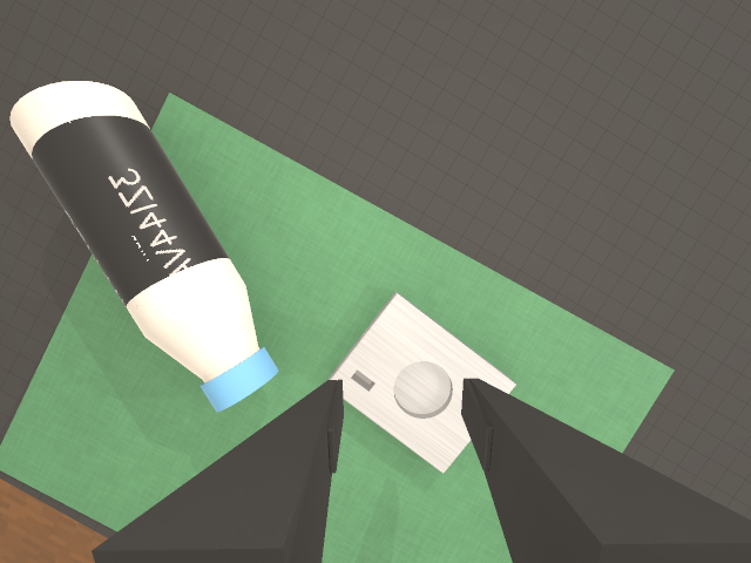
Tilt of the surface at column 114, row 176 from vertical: 62°
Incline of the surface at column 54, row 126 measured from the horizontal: 7°
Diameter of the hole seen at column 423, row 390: 2.8 cm
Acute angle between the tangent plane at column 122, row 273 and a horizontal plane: 16°
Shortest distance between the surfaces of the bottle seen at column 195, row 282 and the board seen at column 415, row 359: 2.3 cm
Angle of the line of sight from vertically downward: 4°
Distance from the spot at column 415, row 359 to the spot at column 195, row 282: 10.1 cm
